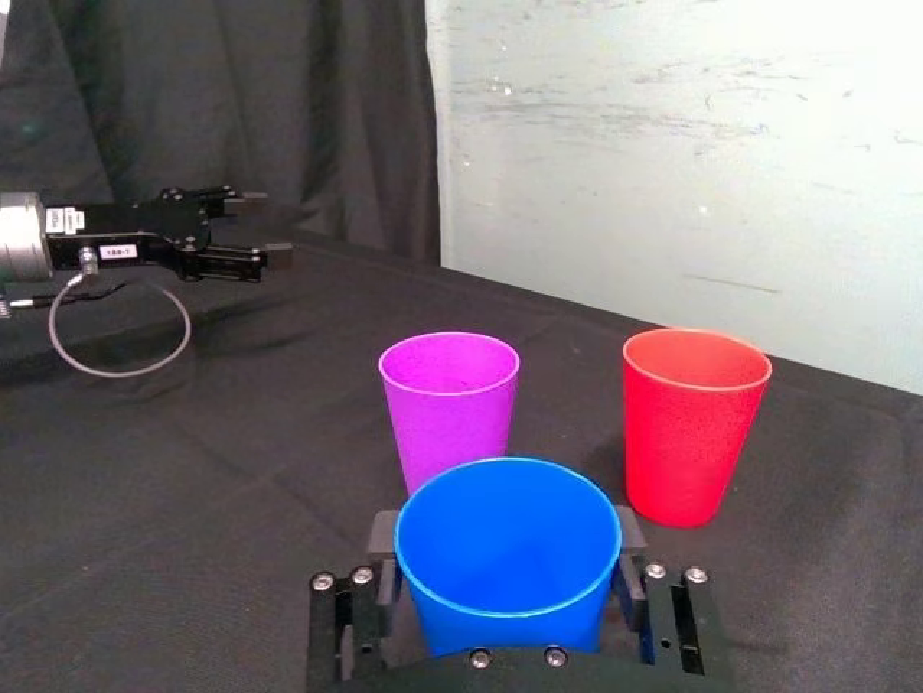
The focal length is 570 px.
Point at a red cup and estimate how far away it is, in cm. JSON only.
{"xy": [713, 410], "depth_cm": 23.5}
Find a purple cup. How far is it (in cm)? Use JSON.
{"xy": [450, 381], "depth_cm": 29.4}
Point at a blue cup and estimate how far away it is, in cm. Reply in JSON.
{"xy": [508, 542], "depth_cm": 18.8}
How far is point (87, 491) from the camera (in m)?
0.304
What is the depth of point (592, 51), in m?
0.749
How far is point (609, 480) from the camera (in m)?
0.308
